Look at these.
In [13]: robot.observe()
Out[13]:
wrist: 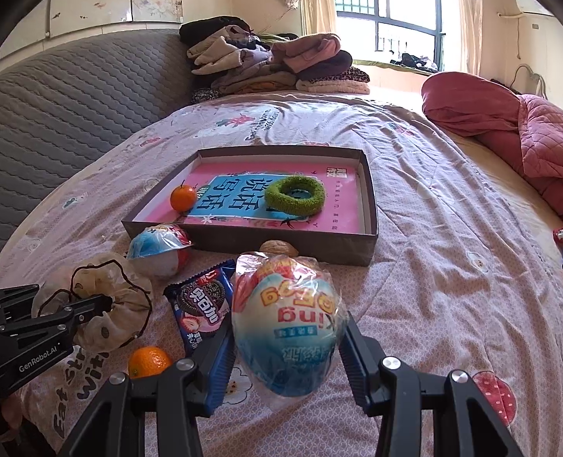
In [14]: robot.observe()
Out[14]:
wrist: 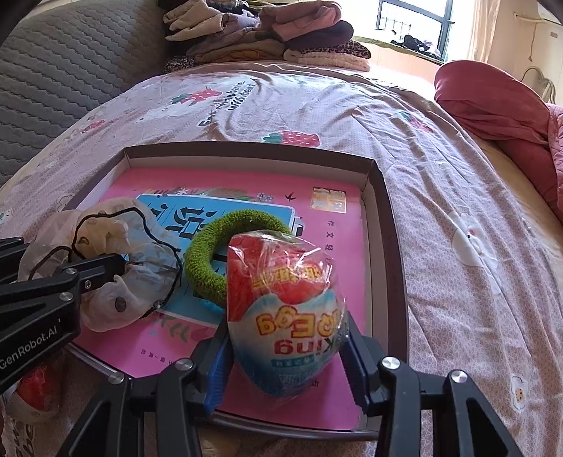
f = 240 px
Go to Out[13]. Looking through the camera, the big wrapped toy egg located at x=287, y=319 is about 8.5 centimetres away.
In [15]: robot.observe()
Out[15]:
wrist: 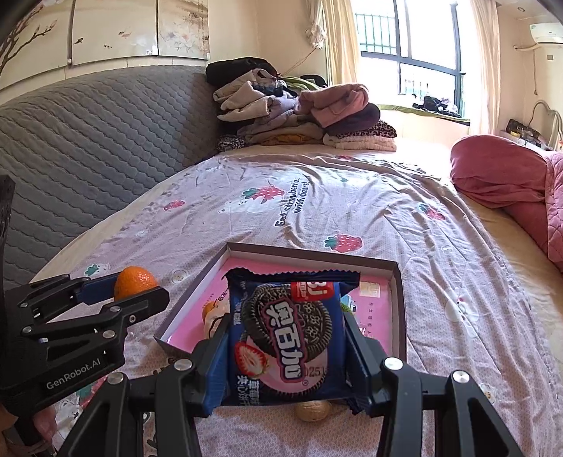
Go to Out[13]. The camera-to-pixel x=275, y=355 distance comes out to 8.1 centimetres.
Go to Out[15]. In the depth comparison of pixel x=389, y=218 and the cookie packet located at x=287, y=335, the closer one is the cookie packet located at x=287, y=335.
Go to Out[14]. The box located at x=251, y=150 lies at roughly 23.6 centimetres from the camera.
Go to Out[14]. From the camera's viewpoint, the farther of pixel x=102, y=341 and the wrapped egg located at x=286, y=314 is pixel x=102, y=341.
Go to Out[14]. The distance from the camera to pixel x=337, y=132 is 32.1 centimetres.
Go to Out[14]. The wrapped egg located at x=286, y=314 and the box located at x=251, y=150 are 19.2 centimetres apart.
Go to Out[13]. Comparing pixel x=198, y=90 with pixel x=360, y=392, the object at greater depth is pixel x=198, y=90.
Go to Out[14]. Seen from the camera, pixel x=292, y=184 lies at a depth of 22.7 centimetres.
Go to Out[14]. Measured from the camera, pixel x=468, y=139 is 34.4 centimetres away.
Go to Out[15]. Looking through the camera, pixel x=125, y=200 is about 76.3 centimetres away.
